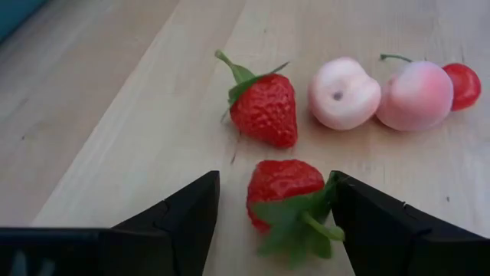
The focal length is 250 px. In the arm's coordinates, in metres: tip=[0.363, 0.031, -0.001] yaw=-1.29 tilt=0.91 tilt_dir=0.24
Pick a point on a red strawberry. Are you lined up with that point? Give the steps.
Red strawberry: pixel (282, 188)
Spot straight below the gripper: (270, 183)
Offset right in the picture ≈ 0.003 m
Offset up in the picture ≈ -0.009 m
Picture right, in the arm's axes = (cos(yaw), sin(yaw)) = (cos(-1.29), sin(-1.29)) = (0.277, -0.961)
Picture up, in the arm's axes = (-sin(yaw), cos(yaw)) = (0.961, 0.277)
Move = offset right × picture right + offset up × picture up = 0.003 × (0.277, -0.961) + (-0.009) × (0.961, 0.277) = (-0.008, -0.005) m
Target = tip + move = (0.363, 0.031) + (-0.008, -0.005) = (0.355, 0.026) m
Distance to move = √((-0.008)² + (-0.005)²) = 0.009 m
Lined up (within 0.02 m)? 0.009 < 0.02, so yes
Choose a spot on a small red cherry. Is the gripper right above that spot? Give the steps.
Small red cherry: pixel (462, 84)
Spot straight below the gripper: (270, 183)
Offset right in the picture ≈ 0.099 m
Offset up in the picture ≈ 0.047 m
Picture right, in the arm's axes = (cos(yaw), sin(yaw)) = (cos(-1.29), sin(-1.29)) = (0.277, -0.961)
Picture up, in the arm's axes = (-sin(yaw), cos(yaw)) = (0.961, 0.277)
Move = offset right × picture right + offset up × picture up = 0.099 × (0.277, -0.961) + 0.047 × (0.961, 0.277) = (0.073, -0.082) m
Target = tip + move = (0.363, 0.031) + (0.073, -0.082) = (0.436, -0.051) m
Distance to move = √(0.073² + (-0.082)²) = 0.110 m
Lined up (within 0.02 m)? 0.110 ≥ 0.02, so no
